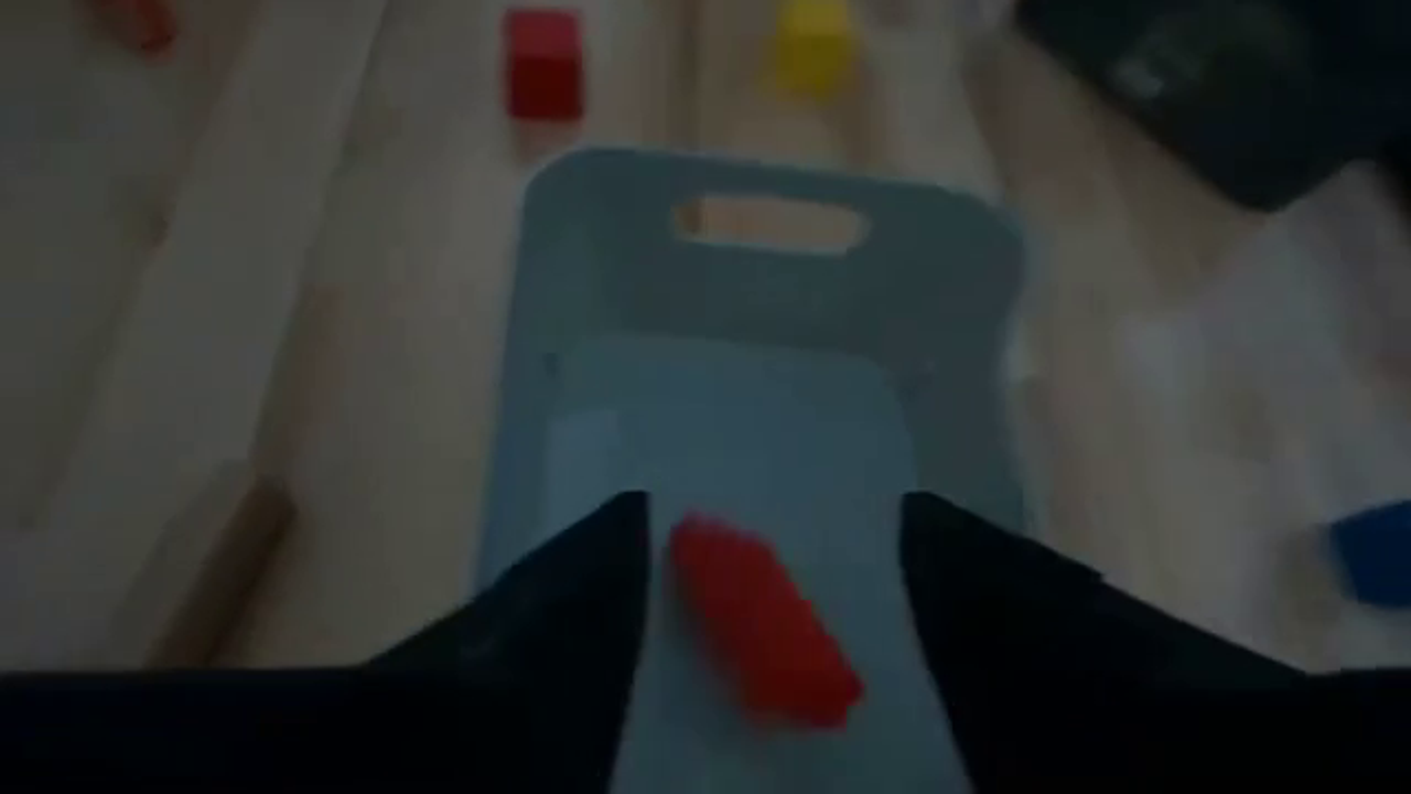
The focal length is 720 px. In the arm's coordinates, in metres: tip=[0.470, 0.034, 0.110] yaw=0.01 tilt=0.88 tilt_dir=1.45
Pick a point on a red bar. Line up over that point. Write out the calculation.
Red bar: at (761, 620)
Spot straight below the gripper: (687, 654)
Gap right in the picture ≈ 0.016 m
Gap up in the picture ≈ 0.004 m
Picture right, in the arm's axes = (cos(yaw), sin(yaw)) = (cos(0.01), sin(0.01)) = (1.000, 0.010)
Picture up, in the arm's axes = (-sin(yaw), cos(yaw)) = (-0.010, 1.000)
Move = gap right × picture right + gap up × picture up = 0.016 × (1.000, 0.010) + 0.004 × (-0.010, 1.000) = (0.016, 0.004) m
New position = tip + move = (0.470, 0.034) + (0.016, 0.004) = (0.486, 0.038) m
Length of the move = √(0.016² + 0.004²) = 0.016 m
Lined up to begin with (within 0.02 m)? 0.016 < 0.02, so yes
